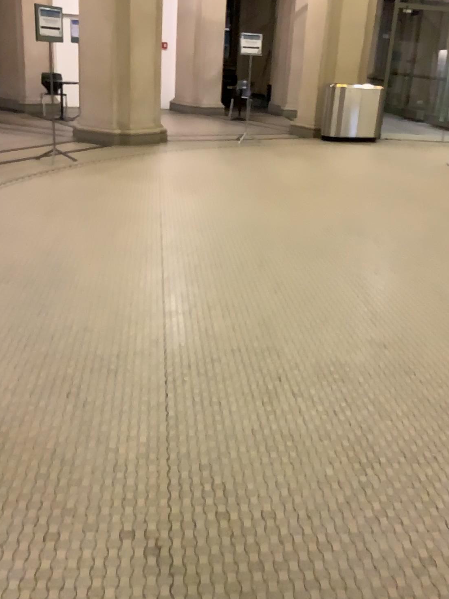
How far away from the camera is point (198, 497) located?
7.48 ft

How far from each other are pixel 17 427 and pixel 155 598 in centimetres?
107

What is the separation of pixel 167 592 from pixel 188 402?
44.1 inches

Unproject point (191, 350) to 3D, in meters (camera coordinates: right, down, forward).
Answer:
(-0.17, 0.27, 3.42)

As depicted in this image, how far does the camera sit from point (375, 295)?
433 centimetres

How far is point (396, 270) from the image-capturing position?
15.9ft

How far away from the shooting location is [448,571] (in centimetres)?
201

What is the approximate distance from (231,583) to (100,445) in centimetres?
86

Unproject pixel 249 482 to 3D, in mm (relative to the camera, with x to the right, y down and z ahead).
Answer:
(93, 668, 2380)

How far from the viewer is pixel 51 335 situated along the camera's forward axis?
3.49 m

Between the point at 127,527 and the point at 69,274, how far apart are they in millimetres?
2564

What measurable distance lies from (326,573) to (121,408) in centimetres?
120

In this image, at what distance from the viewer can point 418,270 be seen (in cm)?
487

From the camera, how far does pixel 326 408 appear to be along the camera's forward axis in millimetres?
2924

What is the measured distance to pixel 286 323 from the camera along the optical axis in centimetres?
383

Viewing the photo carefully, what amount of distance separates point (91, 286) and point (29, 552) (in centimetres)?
240

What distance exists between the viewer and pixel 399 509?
2277 mm

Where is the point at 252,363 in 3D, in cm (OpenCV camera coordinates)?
(15, 32, 333)
